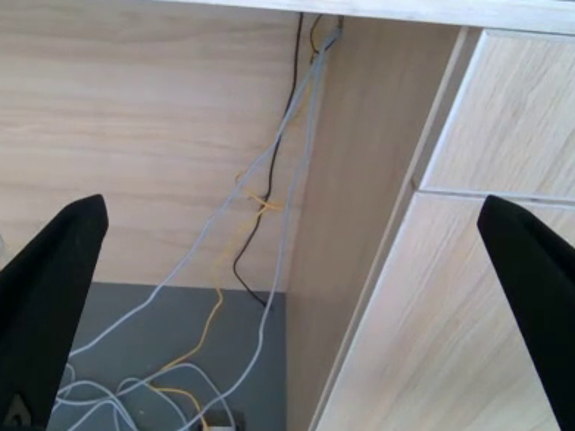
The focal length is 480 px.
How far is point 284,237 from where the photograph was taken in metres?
1.118

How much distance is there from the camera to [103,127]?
3.018 feet

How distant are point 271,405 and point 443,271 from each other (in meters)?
0.762

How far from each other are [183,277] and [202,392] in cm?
29.1

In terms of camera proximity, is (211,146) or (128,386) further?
(128,386)

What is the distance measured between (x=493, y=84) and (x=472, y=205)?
102mm

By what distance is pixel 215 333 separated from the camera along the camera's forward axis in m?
1.172

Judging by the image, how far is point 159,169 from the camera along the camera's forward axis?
0.991 m

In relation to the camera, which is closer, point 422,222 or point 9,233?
point 422,222

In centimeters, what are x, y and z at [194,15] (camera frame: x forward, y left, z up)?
(78.1, 14.5, 31.4)

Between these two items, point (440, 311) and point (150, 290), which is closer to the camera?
point (440, 311)

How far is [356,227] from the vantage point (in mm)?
546

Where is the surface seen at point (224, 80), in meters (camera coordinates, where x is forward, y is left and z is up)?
(0.854, 0.107, 0.231)

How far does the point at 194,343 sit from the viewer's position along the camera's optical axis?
1.150 metres

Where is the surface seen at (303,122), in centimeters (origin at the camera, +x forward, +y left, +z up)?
(90.5, -3.1, 16.6)

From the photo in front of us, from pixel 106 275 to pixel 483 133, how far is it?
1098 millimetres

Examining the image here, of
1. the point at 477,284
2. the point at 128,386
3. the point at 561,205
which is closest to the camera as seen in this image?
the point at 561,205

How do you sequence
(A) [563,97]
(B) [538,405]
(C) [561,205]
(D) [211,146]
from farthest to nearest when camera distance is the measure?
(D) [211,146] > (B) [538,405] > (C) [561,205] > (A) [563,97]

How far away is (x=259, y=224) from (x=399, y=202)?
69.7 cm

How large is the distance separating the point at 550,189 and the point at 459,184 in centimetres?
6.6

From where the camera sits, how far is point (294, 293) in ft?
3.457

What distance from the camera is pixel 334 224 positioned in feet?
2.183

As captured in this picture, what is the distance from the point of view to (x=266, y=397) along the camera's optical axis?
1088 mm
